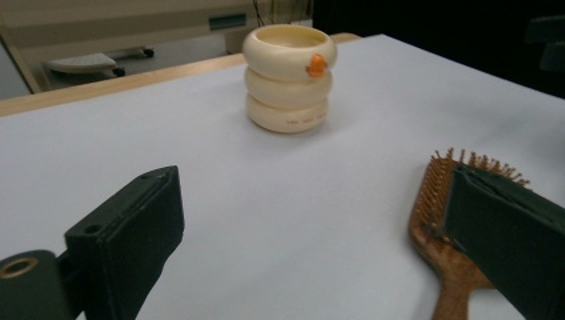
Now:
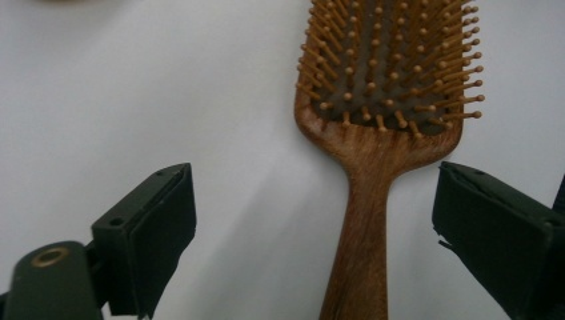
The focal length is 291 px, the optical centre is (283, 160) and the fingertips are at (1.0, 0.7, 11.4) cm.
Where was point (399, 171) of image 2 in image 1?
[478, 283]
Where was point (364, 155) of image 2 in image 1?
[454, 264]
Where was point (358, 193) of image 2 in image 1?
[449, 285]
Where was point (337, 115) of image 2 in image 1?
[437, 236]
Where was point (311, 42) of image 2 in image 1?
[425, 192]
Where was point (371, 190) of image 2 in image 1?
[458, 285]
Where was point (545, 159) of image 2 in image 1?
out of view
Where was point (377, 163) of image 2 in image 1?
[463, 272]
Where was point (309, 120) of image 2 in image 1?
[418, 234]
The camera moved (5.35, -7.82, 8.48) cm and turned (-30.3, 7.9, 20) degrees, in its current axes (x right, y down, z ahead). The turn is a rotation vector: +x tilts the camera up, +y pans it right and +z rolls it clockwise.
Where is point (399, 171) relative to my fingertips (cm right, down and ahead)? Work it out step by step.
Same point in image 1: (478, 283)
Lens distortion: small
With the camera's turn undone = (478, 283) rotated by (30.3, -7.9, -20) degrees = (423, 62)
Parallax in y = 62 − 171 = -109 px
Pixels from centre = 62 − 160 = -98 px
Depth = (focal length × move down − pixels from centre × move ahead) ÷ parallax = (291 × (-7.82) − (-98) × 8.48) ÷ (-109) = (-2275.62 − (-831.04)) ÷ (-109) = -1444.58 ÷ (-109) = 13.3 cm
Right of the camera = (x − centre x) × depth ÷ focal length = (399 − 283) × 13.3 ÷ 291 = 5.3 cm
Down from the camera = (y − centre y) × depth ÷ focal length = (171 − 160) × 13.3 ÷ 291 = 0.5 cm
From the fingertips = (right, down, depth) − fingertips = (5.3, 0.5, 13.3) − (1.0, 0.7, 11.4) = (4.3, -0.2, 1.9) cm
Is that point where the fingertips would close? no
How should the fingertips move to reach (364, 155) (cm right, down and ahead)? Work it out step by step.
Same point in image 1: (454, 264)
Lens distortion: small
With the camera's turn undone = (454, 264) rotated by (30.3, -7.9, -20) degrees = (402, 52)
Parallax in y = 52 − 155 = -103 px
Pixels from centre = 52 − 160 = -108 px
Depth = (focal length × move down − pixels from centre × move ahead) ÷ parallax = (291 × (-7.82) − (-108) × 8.48) ÷ (-103) = (-2275.62 − (-915.84)) ÷ (-103) = -1359.78 ÷ (-103) = 13.2 cm
Right of the camera = (x − centre x) × depth ÷ focal length = (364 − 283) × 13.2 ÷ 291 = 3.7 cm
Down from the camera = (y − centre y) × depth ÷ focal length = (155 − 160) × 13.2 ÷ 291 = -0.2 cm
From the fingertips = (right, down, depth) − fingertips = (3.7, -0.2, 13.2) − (1.0, 0.7, 11.4) = (2.7, -0.9, 1.8) cm
Is that point where the fingertips would close? no
